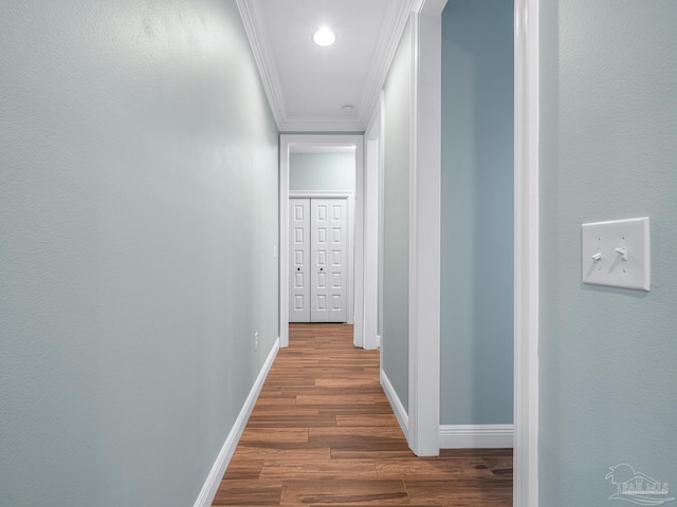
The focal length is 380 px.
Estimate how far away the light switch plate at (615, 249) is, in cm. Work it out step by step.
Opposite edges: (616, 220), (617, 288)
True size ≈ 10.8 cm
Apparent size = √((617 - 616)² + (288 - 220)²) = 68 px
Depth = focal length · true size / apparent size = 380 · 10.8 / 68 = 60.4 cm
